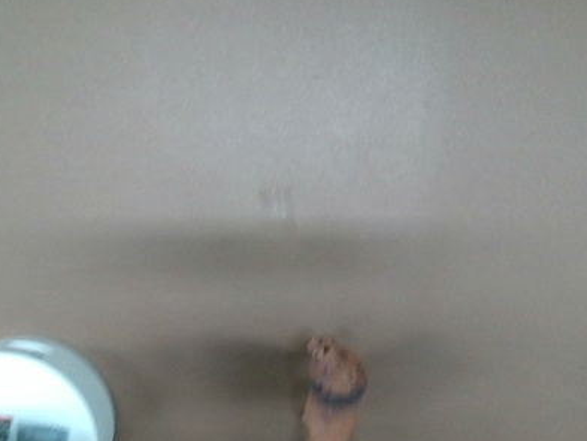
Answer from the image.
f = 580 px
- What's the as-the-crow-flies distance from the surface at (x=332, y=154) to the surface at (x=329, y=283), in centimeters? Format: JSON
- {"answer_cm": 8.2}
- How distant is the surface at (x=478, y=63) from the surface at (x=208, y=356), in centimeters? Format: JSON
- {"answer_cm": 25.3}
- Would you say the surface at (x=76, y=78) sits under 60 cm away from the camera? Format: JSON
- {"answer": true}
- Looking at this photo, what's the depth of the surface at (x=208, y=356), in centimeters? Format: JSON
- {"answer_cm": 37.9}
